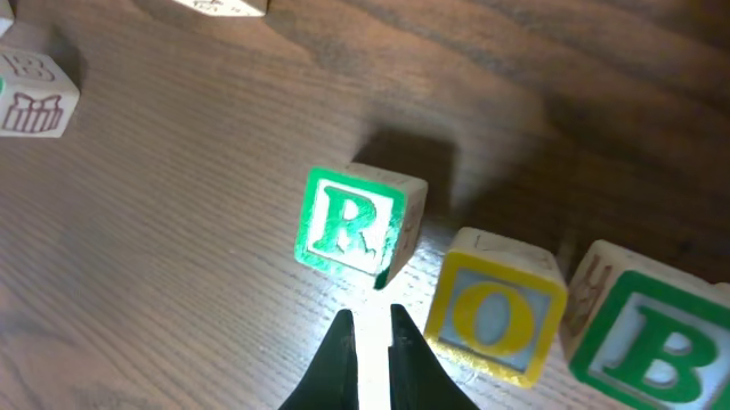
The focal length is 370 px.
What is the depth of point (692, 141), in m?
0.10
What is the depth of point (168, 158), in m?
0.17
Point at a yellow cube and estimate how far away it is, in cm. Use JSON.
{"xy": [497, 306], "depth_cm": 9.2}
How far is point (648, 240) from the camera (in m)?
0.10
